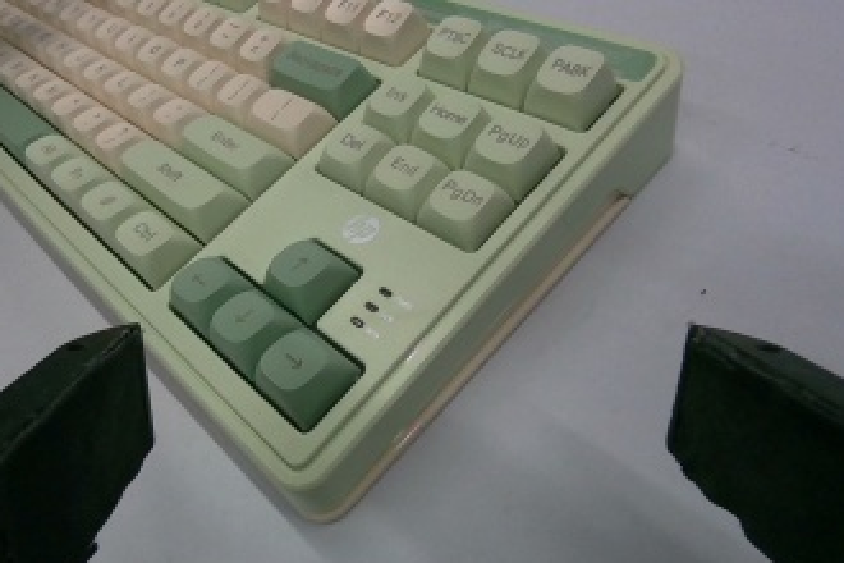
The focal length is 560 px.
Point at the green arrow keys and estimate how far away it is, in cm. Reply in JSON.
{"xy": [264, 318], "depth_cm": 12.9}
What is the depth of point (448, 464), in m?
0.130
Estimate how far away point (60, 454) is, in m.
0.068
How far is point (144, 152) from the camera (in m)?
0.178
